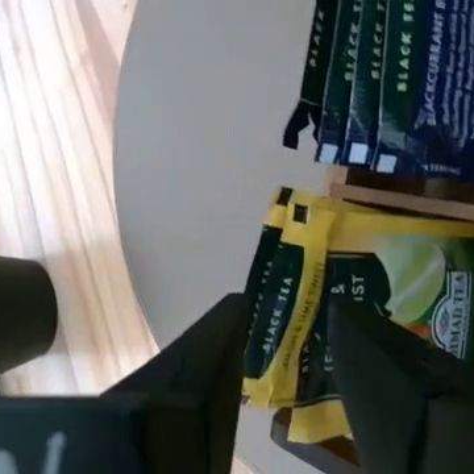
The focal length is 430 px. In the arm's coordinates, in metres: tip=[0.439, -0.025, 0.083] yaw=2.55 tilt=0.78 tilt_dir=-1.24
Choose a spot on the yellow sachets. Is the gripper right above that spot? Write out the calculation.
Yellow sachets: pixel (362, 274)
Going straight down, the gripper lands at: (308, 312)
Offset right in the picture ≈ 0.011 m
Offset up in the picture ≈ 0.011 m
Picture right, in the arm's axes = (cos(yaw), sin(yaw)) = (cos(2.55), sin(2.55)) = (-0.830, 0.558)
Picture up, in the arm's axes = (-sin(yaw), cos(yaw)) = (-0.558, -0.830)
Move = offset right × picture right + offset up × picture up = 0.011 × (-0.830, 0.558) + 0.011 × (-0.558, -0.830) = (-0.015, -0.003) m
Goal = tip + move = (0.439, -0.025) + (-0.015, -0.003) = (0.424, -0.028) m
Distance to move = √((-0.015)² + (-0.003)²) = 0.015 m
Lined up (within 0.02 m)? 0.015 < 0.02, so yes
